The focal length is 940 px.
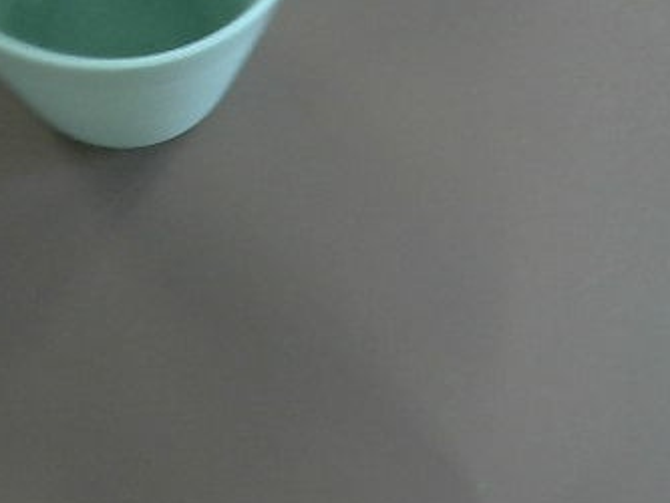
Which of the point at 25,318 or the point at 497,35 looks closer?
the point at 25,318

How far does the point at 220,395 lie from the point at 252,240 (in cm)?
4.5

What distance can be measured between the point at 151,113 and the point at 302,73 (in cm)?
5.8

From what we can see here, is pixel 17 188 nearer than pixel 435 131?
Yes

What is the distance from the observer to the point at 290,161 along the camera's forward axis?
0.274 meters

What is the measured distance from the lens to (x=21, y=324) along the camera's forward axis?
0.254 metres

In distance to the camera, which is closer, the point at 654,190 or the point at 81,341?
the point at 81,341

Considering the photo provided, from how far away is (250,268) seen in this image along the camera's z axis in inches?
10.49

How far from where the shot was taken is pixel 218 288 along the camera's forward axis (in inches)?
10.40

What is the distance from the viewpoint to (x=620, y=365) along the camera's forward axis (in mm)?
279

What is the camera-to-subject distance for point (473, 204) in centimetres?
28.0

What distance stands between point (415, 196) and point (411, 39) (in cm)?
4.9

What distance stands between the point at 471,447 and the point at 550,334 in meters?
0.041

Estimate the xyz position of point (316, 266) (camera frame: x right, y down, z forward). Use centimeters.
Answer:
(-0.5, 0.4, 27.0)

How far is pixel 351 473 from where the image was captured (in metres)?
0.261

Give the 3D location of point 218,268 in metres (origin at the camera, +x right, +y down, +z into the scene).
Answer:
(-0.033, 0.005, 0.265)

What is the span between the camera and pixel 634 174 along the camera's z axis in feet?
0.952

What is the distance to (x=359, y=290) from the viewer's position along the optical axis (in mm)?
270

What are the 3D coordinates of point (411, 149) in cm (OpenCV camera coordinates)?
(2.3, -3.0, 28.0)

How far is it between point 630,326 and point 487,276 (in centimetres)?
4.7

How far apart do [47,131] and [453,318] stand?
0.416 feet
